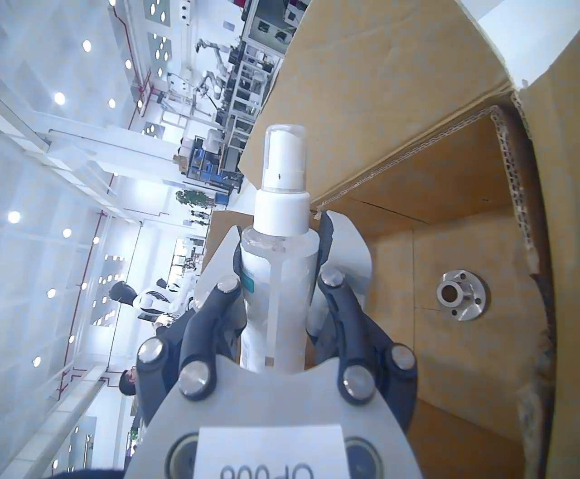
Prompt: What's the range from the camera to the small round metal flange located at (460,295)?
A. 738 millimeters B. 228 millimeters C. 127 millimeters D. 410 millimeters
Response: B

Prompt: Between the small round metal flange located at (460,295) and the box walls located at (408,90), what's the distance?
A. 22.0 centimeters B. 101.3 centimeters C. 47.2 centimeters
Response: A

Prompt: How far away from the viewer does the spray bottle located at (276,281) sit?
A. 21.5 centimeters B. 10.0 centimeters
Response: B

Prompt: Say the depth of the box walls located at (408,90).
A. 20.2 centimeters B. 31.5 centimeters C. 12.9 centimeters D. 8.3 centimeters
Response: C

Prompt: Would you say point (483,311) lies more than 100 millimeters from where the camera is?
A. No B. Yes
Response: B

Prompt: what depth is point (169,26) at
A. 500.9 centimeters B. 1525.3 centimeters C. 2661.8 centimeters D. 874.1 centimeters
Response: A

